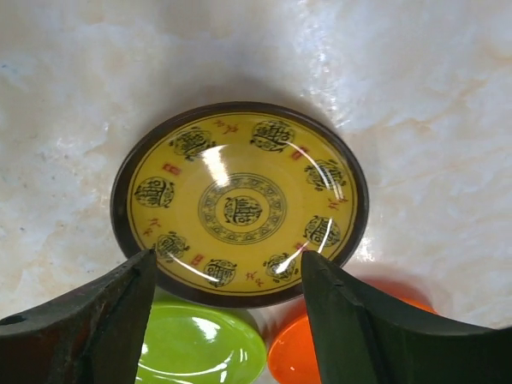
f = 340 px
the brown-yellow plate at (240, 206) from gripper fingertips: 6.4cm
